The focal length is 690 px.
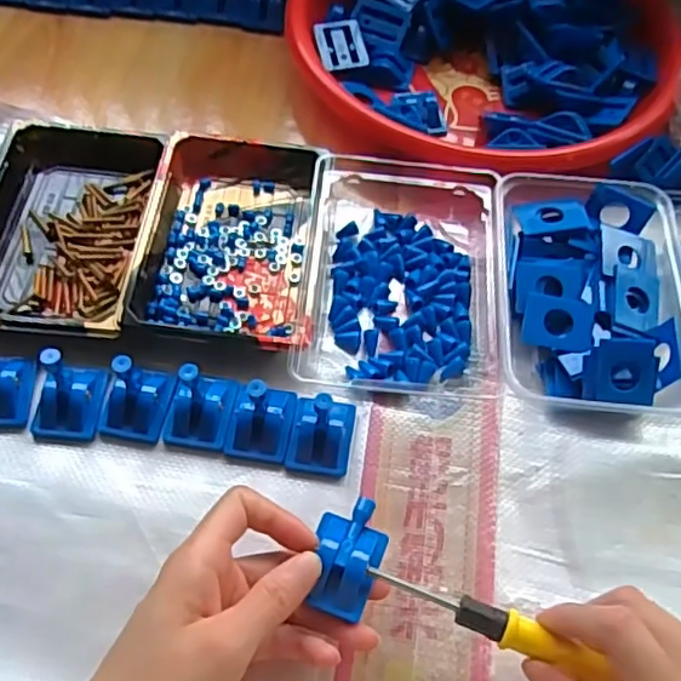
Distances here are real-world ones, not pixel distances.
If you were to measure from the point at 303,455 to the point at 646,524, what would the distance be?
190 millimetres

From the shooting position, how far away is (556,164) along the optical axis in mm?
475

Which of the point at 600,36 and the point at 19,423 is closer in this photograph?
the point at 19,423

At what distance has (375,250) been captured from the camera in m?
0.46

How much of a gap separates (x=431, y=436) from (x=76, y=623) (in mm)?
207

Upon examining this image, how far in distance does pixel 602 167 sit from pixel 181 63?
1.098 feet

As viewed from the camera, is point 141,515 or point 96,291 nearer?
point 141,515

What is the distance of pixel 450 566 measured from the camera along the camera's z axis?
1.142 feet

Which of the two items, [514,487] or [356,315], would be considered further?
[356,315]

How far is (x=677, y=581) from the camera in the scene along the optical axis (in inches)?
13.74

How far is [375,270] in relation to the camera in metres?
0.45

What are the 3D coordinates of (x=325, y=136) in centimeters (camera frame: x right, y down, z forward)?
(-1.1, -15.3, 53.6)

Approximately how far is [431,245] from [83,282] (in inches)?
8.76

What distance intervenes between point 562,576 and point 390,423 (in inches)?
4.83

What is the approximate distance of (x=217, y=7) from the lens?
59.1 centimetres

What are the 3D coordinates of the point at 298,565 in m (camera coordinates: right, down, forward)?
(-0.018, 0.100, 0.302)

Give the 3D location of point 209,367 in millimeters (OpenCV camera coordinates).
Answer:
(-77, 16, 407)

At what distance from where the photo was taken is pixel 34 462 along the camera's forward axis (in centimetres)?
37.6

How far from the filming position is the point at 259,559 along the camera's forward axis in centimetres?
32.3

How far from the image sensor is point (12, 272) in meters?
0.44

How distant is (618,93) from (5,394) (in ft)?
1.56

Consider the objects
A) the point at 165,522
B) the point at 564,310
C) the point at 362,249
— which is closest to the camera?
the point at 165,522

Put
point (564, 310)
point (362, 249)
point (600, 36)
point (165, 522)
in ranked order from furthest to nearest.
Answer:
point (600, 36)
point (362, 249)
point (564, 310)
point (165, 522)
